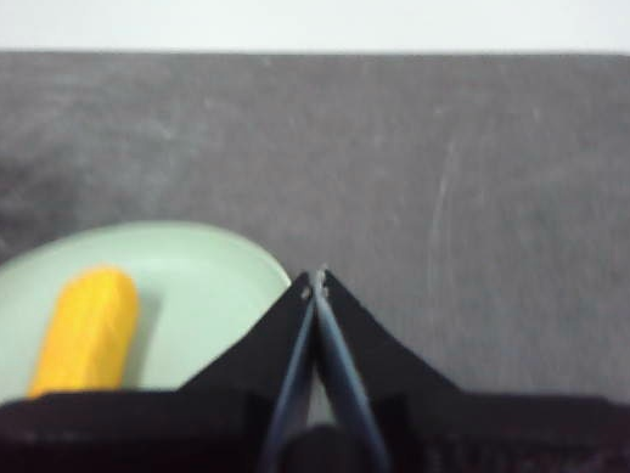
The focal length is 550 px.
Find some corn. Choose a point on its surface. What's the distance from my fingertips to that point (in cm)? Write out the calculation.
Where the fingertips would meet: pixel (315, 285), depth: about 13.4 cm
Corn: pixel (91, 328), depth: about 27.4 cm
Forward = object depth - fingertip depth = 27.4 - 13.4 = 14.0 cm
Right of the fingertips: about -11.1 cm
Down from the fingertips: about 4.8 cm
Total distance = sqrt(forward^2 + right^2 + down^2) = sqrt(14.0^2 + (-11.1)^2 + 4.8^2) = 18.5 cm
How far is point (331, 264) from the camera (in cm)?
37.6
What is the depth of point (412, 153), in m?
0.51
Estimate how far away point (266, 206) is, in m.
0.44
